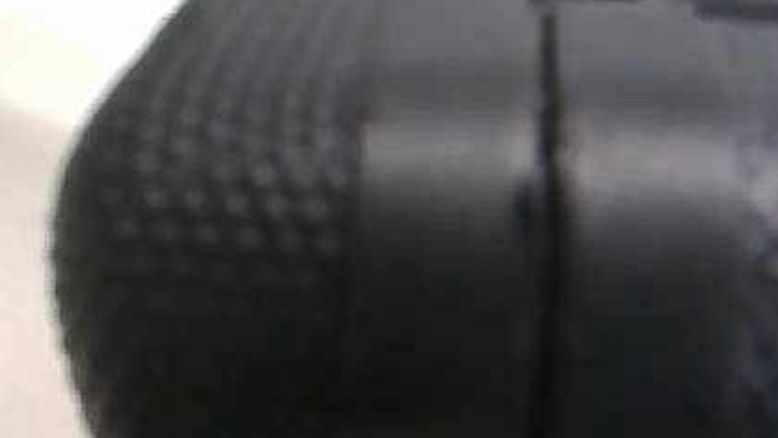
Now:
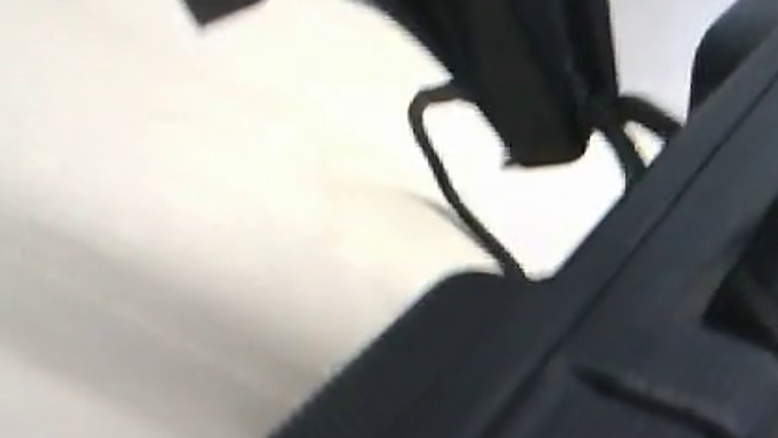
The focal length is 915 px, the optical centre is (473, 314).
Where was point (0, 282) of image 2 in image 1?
out of view
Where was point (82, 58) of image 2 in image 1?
out of view
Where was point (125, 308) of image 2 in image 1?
out of view
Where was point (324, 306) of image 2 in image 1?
out of view
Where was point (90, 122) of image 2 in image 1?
out of view
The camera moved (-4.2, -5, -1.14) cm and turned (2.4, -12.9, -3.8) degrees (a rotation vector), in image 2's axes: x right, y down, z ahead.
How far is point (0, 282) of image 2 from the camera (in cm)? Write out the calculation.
Same point in image 1: out of view, so can't triangulate
Estimated depth ≈ 38.0 cm
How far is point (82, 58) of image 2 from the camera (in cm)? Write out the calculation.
Same point in image 1: out of view, so can't triangulate
Estimated depth ≈ 49.8 cm
